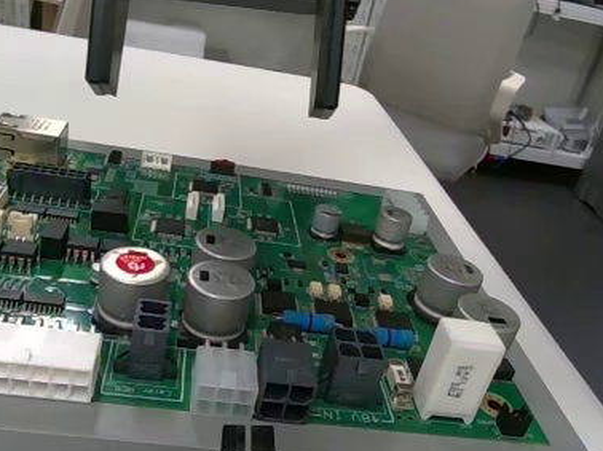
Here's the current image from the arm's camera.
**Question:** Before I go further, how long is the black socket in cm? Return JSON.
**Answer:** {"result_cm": 1.9}

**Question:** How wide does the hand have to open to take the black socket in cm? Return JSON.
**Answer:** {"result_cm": 1.3}

